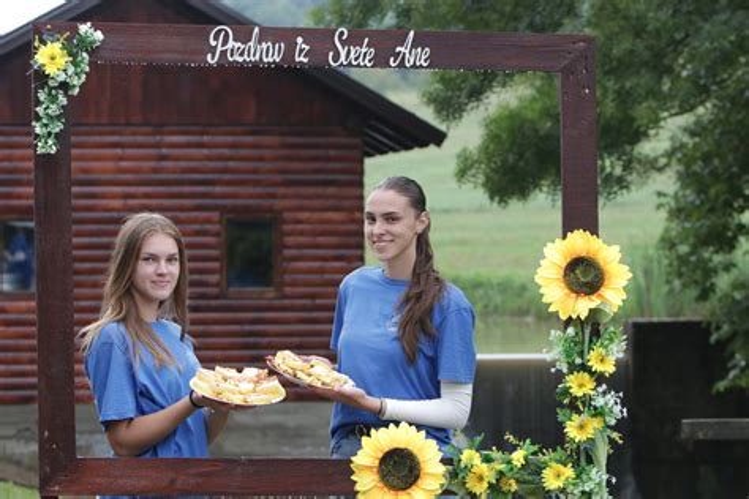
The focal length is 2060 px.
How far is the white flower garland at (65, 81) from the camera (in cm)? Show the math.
Endpoints: (90, 22), (35, 153)
Physical size ≈ 37.8 cm
Apparent size = √((90 − 35)² + (153 − 22)²) = 142 px
Depth = focal length × physical size ÷ apparent size = 2060 × 37.8 ÷ 142 = 548.4 cm
